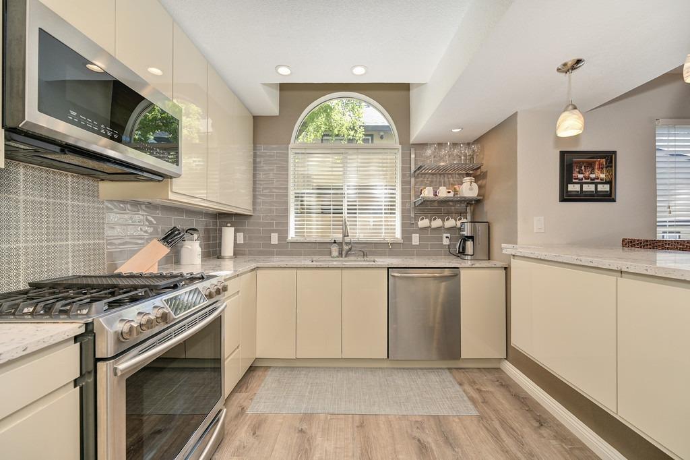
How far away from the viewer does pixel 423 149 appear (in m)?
3.40

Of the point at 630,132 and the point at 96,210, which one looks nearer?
the point at 96,210

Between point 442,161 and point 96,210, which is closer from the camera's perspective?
point 96,210

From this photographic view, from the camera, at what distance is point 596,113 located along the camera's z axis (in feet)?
8.38

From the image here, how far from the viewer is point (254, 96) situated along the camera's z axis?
9.46 feet

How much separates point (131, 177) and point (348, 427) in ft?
6.24

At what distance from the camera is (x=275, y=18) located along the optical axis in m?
1.84

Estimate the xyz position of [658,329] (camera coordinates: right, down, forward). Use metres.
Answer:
(1.25, 0.40, 1.25)

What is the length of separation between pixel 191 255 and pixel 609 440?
281 cm

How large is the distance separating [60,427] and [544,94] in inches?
117

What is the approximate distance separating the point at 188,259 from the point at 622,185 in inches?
138

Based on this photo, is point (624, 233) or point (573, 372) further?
point (624, 233)

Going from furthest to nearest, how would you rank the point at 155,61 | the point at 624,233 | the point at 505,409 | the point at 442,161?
the point at 442,161, the point at 624,233, the point at 505,409, the point at 155,61

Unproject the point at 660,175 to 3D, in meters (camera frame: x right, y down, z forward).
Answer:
(2.70, -0.47, 2.69)

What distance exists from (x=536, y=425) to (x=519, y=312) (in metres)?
0.76

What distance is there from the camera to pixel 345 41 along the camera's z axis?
2.04 m

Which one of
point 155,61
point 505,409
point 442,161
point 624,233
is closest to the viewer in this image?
point 155,61

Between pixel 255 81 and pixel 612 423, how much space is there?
127 inches

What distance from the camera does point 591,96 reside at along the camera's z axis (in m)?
2.26

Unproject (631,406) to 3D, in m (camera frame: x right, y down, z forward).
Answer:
(1.26, 0.78, 1.38)

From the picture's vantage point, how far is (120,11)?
4.55ft

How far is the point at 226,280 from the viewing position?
81.2 inches

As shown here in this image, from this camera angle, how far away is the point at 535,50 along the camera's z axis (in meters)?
1.67
